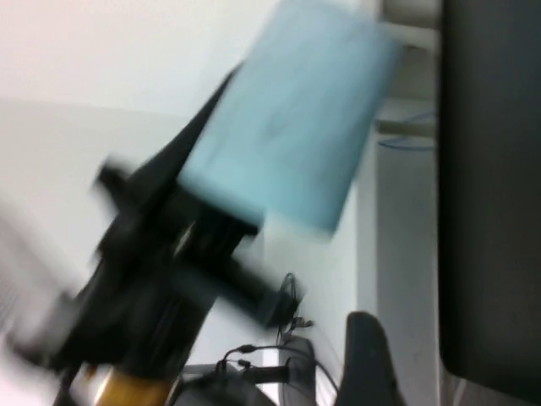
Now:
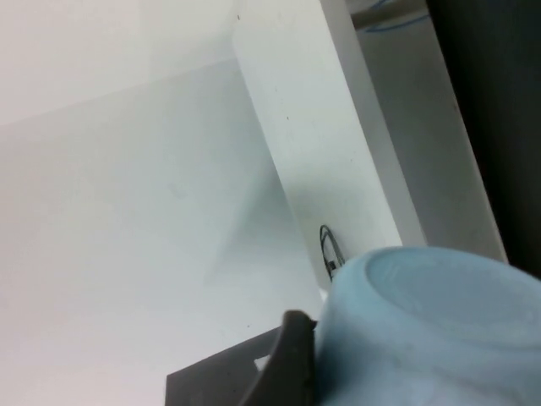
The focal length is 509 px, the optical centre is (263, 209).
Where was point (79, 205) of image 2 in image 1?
[73, 187]
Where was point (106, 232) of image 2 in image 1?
[88, 218]
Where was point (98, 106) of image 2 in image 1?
[125, 111]
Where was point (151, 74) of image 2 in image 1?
[181, 100]
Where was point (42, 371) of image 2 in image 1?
out of view
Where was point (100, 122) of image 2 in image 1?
[121, 124]
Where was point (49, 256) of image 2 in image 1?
[28, 222]
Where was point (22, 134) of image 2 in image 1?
[51, 110]
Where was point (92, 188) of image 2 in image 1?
[92, 176]
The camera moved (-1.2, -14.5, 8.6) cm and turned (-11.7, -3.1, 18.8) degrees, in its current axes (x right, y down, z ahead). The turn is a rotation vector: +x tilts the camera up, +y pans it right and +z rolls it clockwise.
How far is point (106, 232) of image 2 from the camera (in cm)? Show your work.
Same point in image 1: (88, 218)
Lens distortion: small
With the camera's turn undone = (88, 218) rotated by (11.7, 3.1, -18.8) degrees = (112, 167)
Disparity in y = 167 − 232 = -65 px
Pixels from centre = 167 − 209 = -42 px
Depth = (focal length × move down − pixels from centre × move ahead) / disparity = (509 × (-14.5) − (-42) × 8.6) / (-65) = (-7380.5 − (-361.2)) / (-65) = -7019.3 / (-65) = 108.0 cm
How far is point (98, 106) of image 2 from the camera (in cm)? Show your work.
Same point in image 1: (125, 111)
Lens distortion: small
With the camera's turn undone = (125, 111) rotated by (11.7, 3.1, -18.8) degrees = (105, 50)
Disparity in y = 50 − 106 = -56 px
Pixels from centre = 50 − 209 = -159 px
Depth = (focal length × move down − pixels from centre × move ahead) / disparity = (509 × (-14.5) − (-159) × 8.6) / (-56) = (-7380.5 − (-1367.4)) / (-56) = -6013.1 / (-56) = 107.4 cm
